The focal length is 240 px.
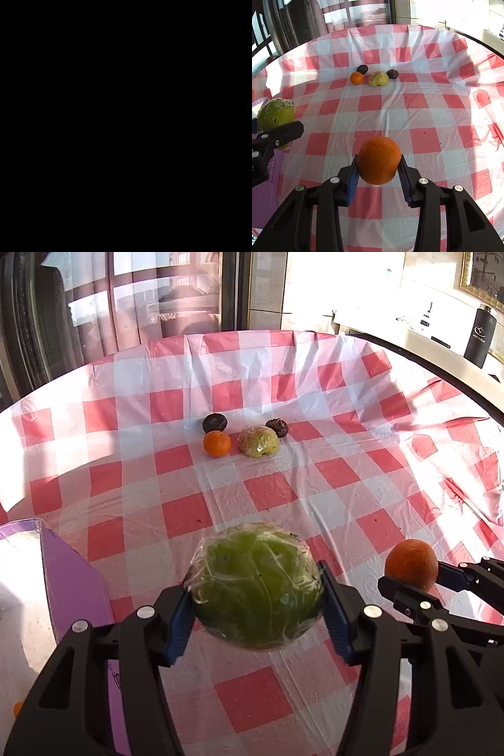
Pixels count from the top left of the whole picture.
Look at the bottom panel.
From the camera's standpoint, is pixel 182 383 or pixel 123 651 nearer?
pixel 123 651

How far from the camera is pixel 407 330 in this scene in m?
0.376

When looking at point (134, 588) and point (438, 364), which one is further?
point (438, 364)

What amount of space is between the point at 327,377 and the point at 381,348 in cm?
14.4

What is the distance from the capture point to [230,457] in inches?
13.96

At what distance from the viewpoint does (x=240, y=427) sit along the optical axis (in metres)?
0.402

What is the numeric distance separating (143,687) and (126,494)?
30.7cm

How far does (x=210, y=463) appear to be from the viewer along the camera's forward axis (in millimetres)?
345

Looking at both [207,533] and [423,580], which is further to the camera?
[207,533]

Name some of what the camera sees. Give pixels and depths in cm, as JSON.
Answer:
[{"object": "red-and-white checked tablecloth", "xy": [254, 493], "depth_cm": 31.2}, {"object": "purple-rimmed box", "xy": [67, 585], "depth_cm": 13.4}, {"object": "plastic-wrapped green fruit", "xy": [256, 587], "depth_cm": 8.1}]

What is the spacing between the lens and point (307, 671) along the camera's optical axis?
179 mm

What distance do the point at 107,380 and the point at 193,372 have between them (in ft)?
0.444

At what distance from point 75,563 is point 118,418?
0.243m

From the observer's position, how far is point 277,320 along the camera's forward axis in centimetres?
42.4

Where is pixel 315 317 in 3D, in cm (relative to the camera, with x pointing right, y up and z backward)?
(16.3, 49.4, -47.1)

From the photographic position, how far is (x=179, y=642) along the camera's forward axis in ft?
0.243

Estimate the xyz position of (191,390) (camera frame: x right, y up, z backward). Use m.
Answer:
(-0.098, 0.183, -0.350)

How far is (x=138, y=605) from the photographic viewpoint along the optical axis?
21.3cm
